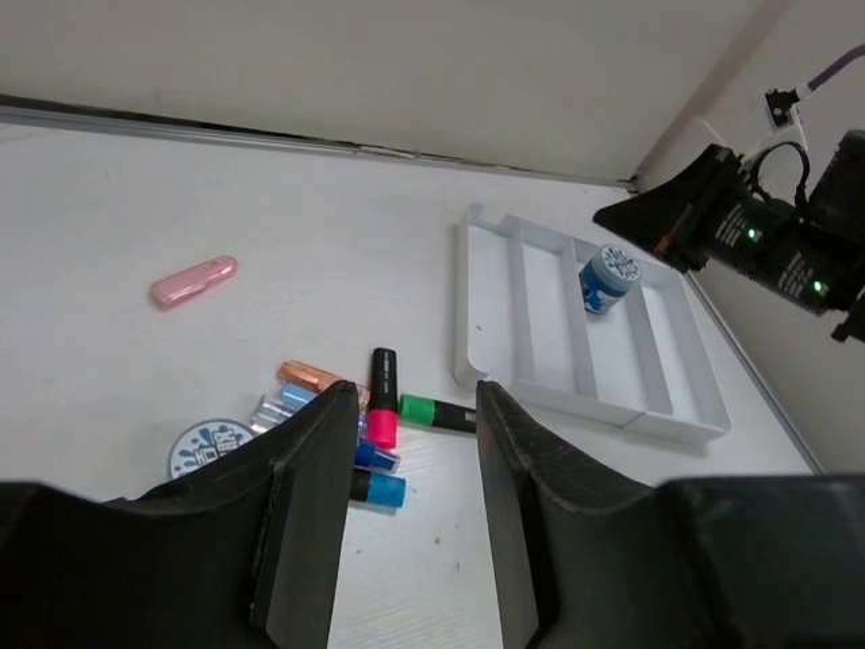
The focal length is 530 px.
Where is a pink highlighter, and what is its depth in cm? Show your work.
Position in the image: (184, 284)
Opposite edges: (154, 299), (235, 258)
Span in pixels = √((235 − 154)² + (299 − 258)²) = 91 px
True span ≈ 8.6 cm
Distance from the camera = focal length × true span ÷ span in pixels = 530 × 8.6 ÷ 91 = 50.1 cm
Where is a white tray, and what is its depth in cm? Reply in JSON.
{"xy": [629, 368], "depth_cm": 67.5}
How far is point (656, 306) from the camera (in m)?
0.776
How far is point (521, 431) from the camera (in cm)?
10.2
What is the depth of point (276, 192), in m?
0.613
